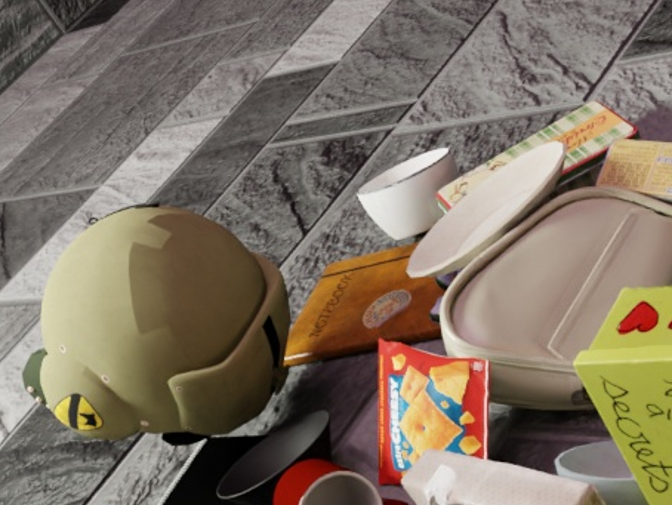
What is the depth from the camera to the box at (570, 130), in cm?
140.1
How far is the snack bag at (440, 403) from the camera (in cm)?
114.6
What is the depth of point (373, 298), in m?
1.430
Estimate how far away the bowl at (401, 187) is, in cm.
149.5
